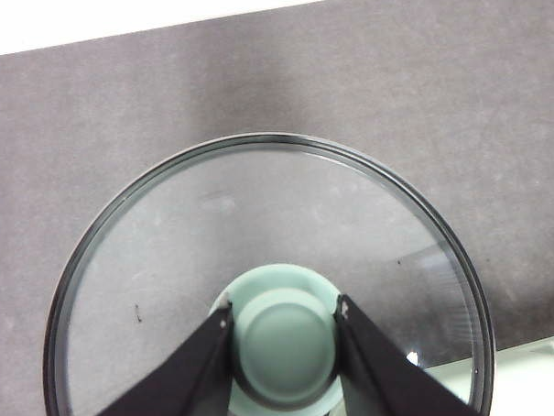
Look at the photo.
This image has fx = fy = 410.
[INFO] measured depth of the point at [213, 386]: 9 centimetres
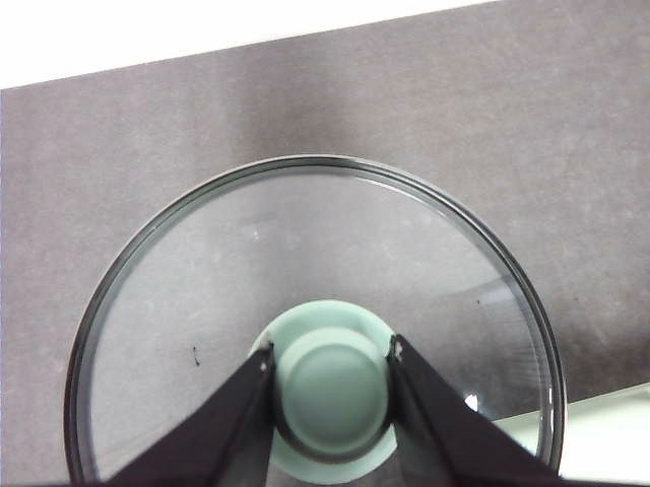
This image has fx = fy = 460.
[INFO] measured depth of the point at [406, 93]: 44 centimetres
